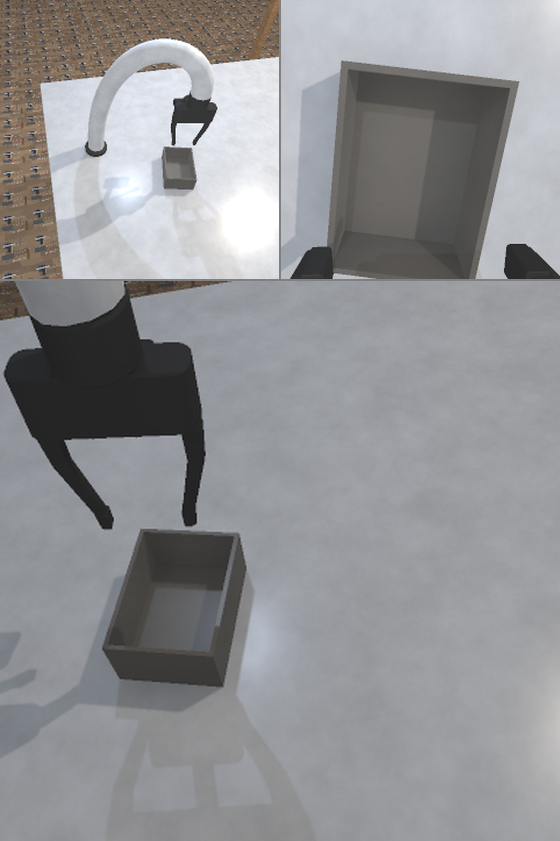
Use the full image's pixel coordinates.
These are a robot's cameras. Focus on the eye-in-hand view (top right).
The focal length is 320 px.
Less than 400 millimetres between the lens and the bin seen at (415, 173)?
Answer:
yes
please estimate depth for point (508, 47)
(in mm) A rough figure will do.
Answer:
~279 millimetres
Is point (291, 113) nearer than 100 millimetres to the camera or not?
Answer:
no
Camera-to-point (368, 208) range, in mm? A rough figure will do.
Answer:
~293 millimetres
